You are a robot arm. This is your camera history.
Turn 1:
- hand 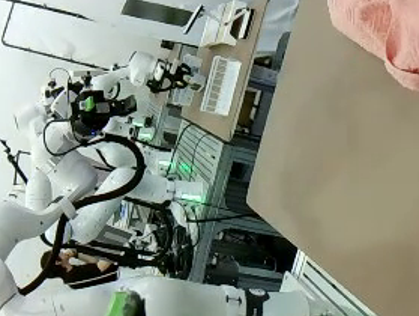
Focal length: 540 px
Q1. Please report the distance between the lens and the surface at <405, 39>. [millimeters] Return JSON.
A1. {"answer_mm": 664}

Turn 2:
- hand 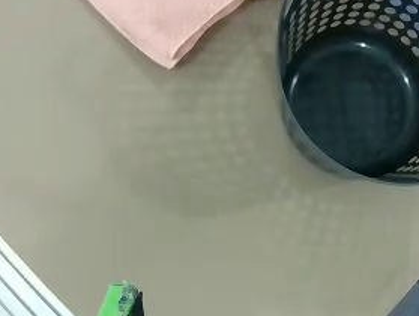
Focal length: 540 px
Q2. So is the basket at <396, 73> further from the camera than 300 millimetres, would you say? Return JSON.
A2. {"answer": true}

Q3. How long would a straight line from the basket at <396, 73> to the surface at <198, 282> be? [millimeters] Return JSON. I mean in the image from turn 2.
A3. {"answer_mm": 381}

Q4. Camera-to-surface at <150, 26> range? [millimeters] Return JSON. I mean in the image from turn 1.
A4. {"answer_mm": 4181}

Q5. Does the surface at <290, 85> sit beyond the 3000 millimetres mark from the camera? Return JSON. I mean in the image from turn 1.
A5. {"answer": false}

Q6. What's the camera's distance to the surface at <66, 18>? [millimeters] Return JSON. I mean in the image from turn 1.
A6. {"answer_mm": 4029}

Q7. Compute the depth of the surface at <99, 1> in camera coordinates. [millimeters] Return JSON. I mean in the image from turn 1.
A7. {"answer_mm": 4053}

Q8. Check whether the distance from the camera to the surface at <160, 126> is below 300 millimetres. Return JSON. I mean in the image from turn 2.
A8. {"answer": false}

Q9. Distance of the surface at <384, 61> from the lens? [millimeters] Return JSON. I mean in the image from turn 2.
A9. {"answer_mm": 701}

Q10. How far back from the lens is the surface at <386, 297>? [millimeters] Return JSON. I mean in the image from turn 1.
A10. {"answer_mm": 669}

